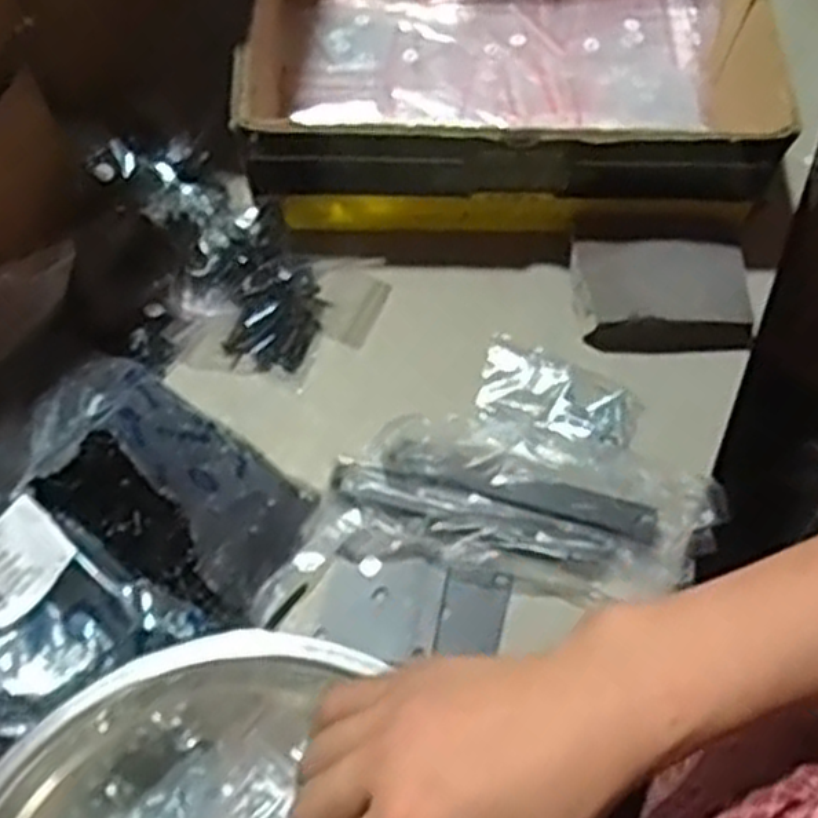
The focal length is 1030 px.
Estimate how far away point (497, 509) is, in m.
0.519
